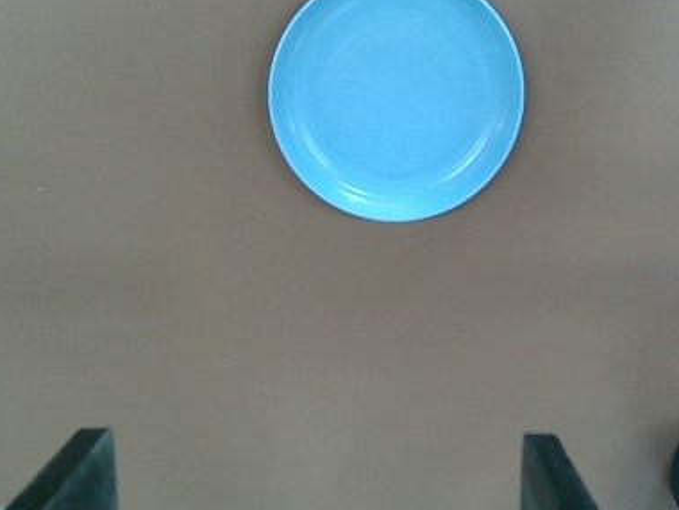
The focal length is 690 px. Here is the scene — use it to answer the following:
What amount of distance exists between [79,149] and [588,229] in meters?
0.434

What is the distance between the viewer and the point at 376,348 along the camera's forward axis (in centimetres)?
62.9

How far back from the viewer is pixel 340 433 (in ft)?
2.170

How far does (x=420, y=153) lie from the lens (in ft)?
1.833

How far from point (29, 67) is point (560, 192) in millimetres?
448

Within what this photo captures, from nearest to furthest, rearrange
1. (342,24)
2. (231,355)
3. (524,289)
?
(342,24), (524,289), (231,355)

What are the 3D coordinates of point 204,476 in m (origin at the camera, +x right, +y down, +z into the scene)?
(-0.128, 0.211, 0.686)

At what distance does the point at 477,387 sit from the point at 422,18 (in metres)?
0.330

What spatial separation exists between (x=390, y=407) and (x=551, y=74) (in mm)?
328

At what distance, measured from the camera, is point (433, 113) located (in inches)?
21.55

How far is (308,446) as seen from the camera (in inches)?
26.30

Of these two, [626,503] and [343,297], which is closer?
[343,297]

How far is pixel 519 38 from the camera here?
0.528 meters

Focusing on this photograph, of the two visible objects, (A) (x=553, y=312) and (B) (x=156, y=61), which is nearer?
(B) (x=156, y=61)

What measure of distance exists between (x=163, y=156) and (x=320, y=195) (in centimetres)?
13.5

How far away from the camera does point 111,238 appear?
0.607 meters

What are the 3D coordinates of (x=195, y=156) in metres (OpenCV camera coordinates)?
(-0.119, -0.083, 0.577)

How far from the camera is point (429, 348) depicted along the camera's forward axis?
0.626 metres

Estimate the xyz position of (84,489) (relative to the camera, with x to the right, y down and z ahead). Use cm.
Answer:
(-4.9, 4.5, 14.0)

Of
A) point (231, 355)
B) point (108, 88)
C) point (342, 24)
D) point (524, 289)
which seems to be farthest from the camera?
point (231, 355)

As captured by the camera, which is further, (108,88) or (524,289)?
(524,289)

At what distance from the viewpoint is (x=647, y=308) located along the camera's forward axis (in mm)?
601

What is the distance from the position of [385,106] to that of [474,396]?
278 mm
